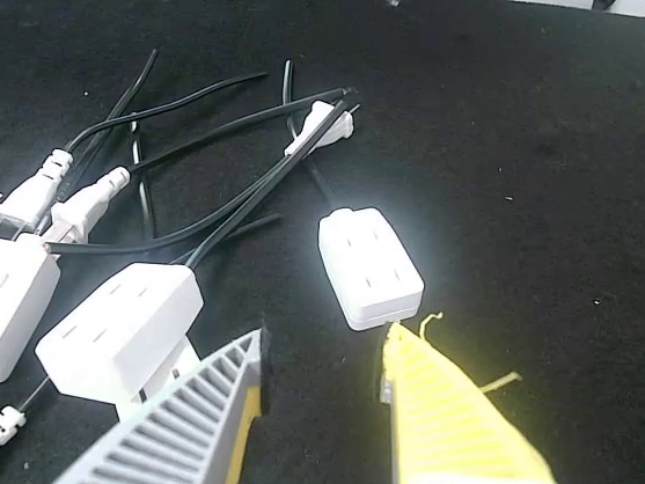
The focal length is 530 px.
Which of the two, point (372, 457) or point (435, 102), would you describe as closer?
point (372, 457)

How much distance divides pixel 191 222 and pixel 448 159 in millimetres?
139

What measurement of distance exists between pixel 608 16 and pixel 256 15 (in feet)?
0.843

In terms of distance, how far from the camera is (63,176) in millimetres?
243

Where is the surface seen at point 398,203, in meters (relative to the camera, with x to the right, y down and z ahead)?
(0.038, -0.019, 0.261)

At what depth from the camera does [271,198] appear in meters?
0.256

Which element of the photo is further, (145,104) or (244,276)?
(145,104)

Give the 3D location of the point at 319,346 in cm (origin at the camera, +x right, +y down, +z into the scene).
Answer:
(-0.1, 4.2, 21.0)

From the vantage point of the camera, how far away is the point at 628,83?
339 mm

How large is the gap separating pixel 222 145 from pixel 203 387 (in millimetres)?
198

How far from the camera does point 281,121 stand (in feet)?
0.955

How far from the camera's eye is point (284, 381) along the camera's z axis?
0.200 m

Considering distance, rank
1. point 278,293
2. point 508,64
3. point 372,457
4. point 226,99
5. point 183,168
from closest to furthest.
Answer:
point 372,457 < point 278,293 < point 183,168 < point 226,99 < point 508,64

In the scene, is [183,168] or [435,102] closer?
[183,168]

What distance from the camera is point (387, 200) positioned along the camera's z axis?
0.857ft

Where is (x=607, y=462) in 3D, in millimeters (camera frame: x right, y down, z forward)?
(103, 80, 191)

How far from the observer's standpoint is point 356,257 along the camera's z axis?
0.211m

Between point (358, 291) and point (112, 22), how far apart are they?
0.258m

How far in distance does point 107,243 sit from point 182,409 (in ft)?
0.528

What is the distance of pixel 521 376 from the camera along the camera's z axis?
209 millimetres

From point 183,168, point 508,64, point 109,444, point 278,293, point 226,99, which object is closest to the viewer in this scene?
point 109,444

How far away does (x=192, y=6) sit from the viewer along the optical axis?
35.8cm

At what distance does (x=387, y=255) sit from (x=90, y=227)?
129mm
